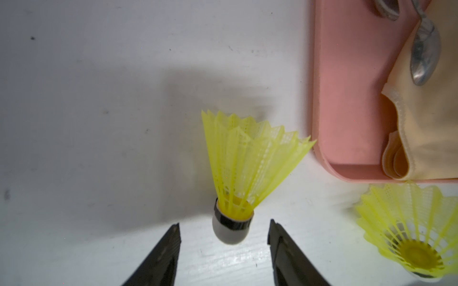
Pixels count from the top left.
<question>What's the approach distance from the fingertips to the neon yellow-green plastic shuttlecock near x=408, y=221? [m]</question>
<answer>0.027 m</answer>
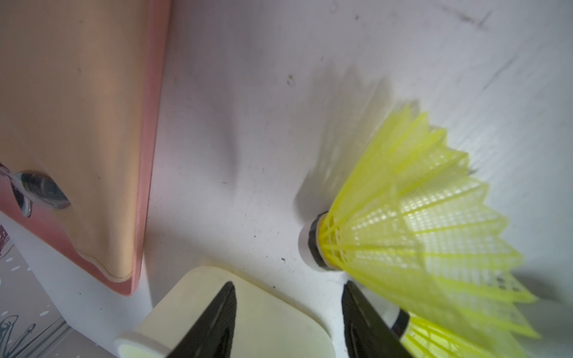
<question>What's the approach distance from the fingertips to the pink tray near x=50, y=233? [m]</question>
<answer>0.124 m</answer>
